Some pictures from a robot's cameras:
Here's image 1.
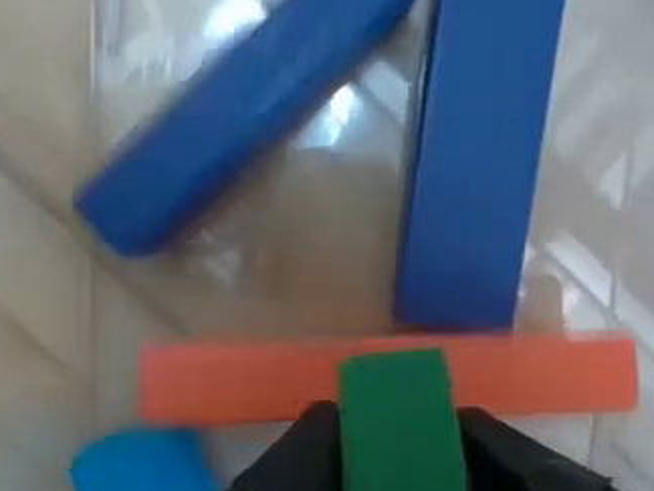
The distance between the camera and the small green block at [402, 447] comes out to 81 mm.
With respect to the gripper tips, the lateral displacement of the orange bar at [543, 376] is 27 mm right.
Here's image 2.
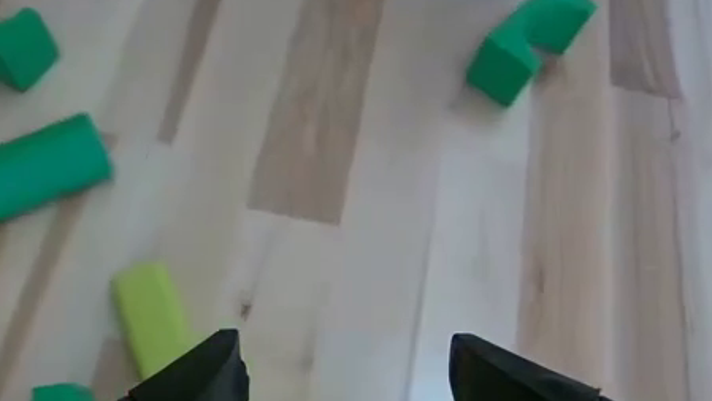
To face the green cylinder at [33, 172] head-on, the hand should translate 128 mm left and 15 mm up.
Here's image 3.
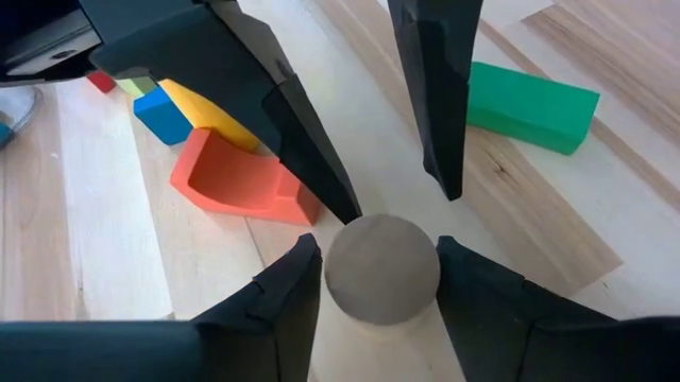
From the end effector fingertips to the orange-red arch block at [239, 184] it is 81 mm.
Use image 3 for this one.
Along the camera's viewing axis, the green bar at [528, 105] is 158 mm out.
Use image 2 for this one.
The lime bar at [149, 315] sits 212 mm from the camera.
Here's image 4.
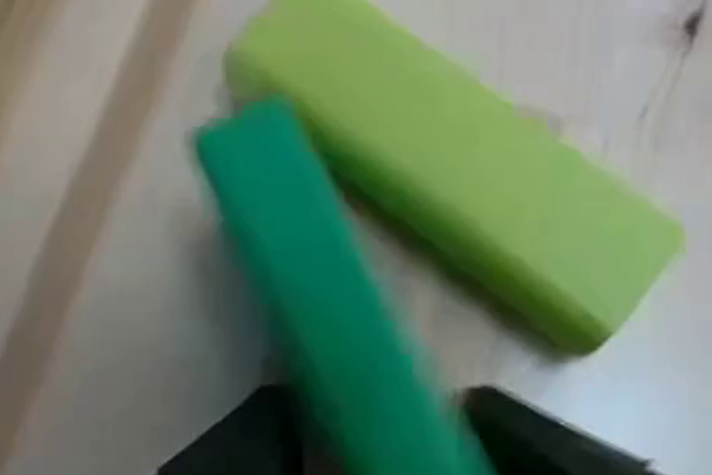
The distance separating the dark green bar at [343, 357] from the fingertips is 26 mm.
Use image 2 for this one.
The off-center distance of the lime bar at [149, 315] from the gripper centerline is 74 mm left.
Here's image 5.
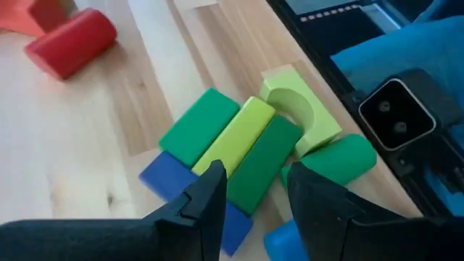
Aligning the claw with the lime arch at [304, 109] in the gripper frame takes 41 mm right and 13 mm up.
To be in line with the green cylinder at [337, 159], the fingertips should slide 57 mm right.
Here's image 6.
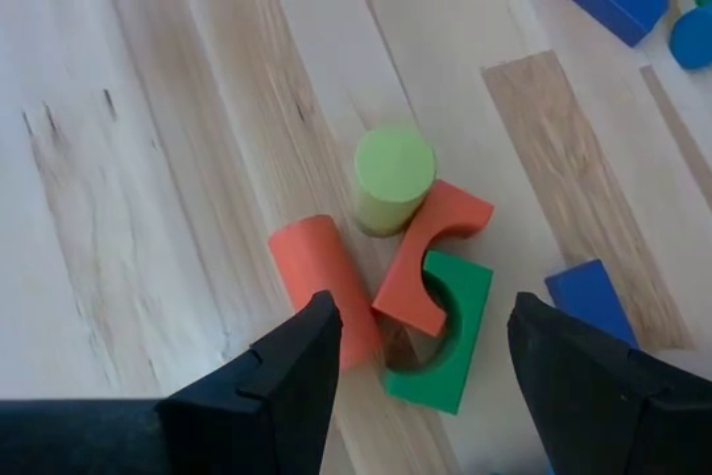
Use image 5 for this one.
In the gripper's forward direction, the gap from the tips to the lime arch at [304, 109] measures 72 mm.
